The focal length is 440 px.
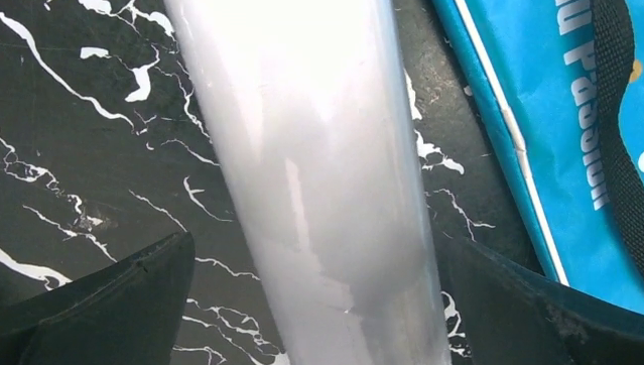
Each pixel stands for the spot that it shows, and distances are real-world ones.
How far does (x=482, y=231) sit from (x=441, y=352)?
7.7 cm

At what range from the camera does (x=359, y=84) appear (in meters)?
0.11

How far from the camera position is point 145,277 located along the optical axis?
0.11 metres

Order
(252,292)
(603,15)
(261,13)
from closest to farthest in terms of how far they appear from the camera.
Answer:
(261,13) < (603,15) < (252,292)

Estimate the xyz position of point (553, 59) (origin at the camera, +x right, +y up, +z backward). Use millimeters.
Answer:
(84, 44, -157)

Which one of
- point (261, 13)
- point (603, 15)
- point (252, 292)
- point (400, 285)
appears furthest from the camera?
point (252, 292)

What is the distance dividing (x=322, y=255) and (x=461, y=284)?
0.05 m

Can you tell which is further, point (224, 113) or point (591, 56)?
point (591, 56)

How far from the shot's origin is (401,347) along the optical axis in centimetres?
13.0

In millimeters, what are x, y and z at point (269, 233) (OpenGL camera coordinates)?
(-14, -14, -120)

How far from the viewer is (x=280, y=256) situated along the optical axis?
0.399ft

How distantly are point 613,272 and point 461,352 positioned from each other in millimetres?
83

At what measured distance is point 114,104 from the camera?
0.18m

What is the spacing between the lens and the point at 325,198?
0.373 ft

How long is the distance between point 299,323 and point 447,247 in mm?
99

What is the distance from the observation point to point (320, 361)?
0.436ft

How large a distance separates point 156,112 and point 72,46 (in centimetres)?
3.9

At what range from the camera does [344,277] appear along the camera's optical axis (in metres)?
0.12

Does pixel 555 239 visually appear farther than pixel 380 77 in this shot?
Yes

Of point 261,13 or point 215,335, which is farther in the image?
point 215,335

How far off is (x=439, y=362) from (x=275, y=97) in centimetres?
9.9

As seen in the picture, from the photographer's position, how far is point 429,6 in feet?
0.54

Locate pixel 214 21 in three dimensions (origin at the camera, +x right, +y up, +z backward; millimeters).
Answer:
(-25, 37, -102)
